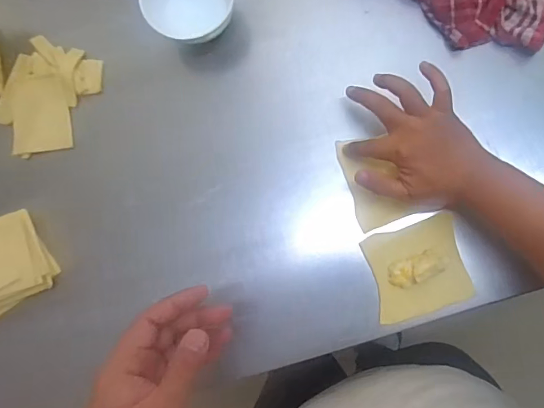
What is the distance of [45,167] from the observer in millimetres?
565

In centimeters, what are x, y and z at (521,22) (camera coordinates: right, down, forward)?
(29.8, -21.8, 47.8)

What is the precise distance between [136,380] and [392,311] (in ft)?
0.87

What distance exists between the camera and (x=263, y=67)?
565 mm

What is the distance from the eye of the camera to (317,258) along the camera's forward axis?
19.82 inches

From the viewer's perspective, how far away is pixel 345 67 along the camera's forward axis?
21.23 inches

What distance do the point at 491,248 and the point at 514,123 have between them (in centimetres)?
16.8

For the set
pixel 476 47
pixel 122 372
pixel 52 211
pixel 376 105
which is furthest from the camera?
pixel 52 211

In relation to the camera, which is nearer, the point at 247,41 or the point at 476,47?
the point at 476,47

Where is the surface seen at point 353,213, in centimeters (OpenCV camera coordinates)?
(9.6, 1.1, 50.0)

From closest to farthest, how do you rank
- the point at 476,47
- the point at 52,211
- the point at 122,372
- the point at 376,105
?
the point at 122,372 → the point at 376,105 → the point at 476,47 → the point at 52,211

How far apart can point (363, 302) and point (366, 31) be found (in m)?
0.33

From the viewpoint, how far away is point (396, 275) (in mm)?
470

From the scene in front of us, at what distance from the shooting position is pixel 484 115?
0.50 metres

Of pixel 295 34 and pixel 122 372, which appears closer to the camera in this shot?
pixel 122 372

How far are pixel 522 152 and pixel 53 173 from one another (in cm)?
54.6

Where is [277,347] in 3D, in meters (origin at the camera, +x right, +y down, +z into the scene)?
(0.011, 0.156, 0.491)

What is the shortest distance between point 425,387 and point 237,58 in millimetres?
440

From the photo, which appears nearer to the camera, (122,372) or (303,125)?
(122,372)

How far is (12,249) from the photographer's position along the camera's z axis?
0.52 m

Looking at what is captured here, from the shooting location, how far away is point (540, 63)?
0.49 metres

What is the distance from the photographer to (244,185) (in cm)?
54.8

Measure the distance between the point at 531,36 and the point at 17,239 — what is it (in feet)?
2.00
